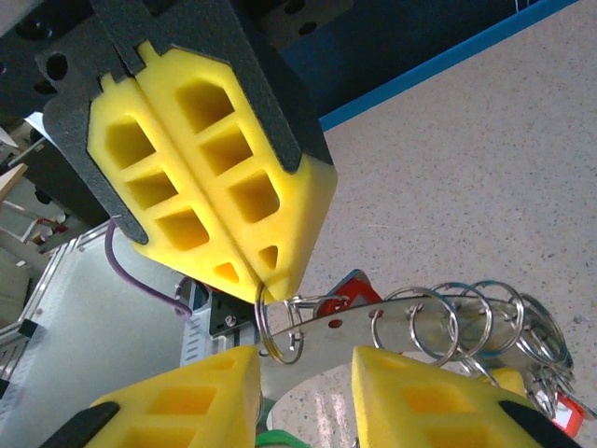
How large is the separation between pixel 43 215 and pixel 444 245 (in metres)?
3.867

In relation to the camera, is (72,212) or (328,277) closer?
(328,277)

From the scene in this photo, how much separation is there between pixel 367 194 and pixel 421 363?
433mm

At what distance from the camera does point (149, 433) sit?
0.059 metres

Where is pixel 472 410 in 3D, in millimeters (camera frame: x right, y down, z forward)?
(29, 31, 61)

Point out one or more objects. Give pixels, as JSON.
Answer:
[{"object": "red tag", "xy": [359, 285]}]

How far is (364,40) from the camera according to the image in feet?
2.092

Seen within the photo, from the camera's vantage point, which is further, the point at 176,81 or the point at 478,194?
the point at 478,194

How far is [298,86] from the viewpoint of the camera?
100mm

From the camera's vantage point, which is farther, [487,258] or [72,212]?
[72,212]

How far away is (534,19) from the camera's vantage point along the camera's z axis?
1.914 feet

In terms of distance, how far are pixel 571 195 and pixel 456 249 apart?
121 mm

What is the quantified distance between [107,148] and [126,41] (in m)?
0.024

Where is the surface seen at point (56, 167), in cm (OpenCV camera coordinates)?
(-162.8, -40.3, 241.8)

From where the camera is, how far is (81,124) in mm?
82

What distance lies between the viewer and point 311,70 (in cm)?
66.4

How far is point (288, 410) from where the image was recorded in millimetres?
354

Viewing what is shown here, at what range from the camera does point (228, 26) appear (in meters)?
0.071
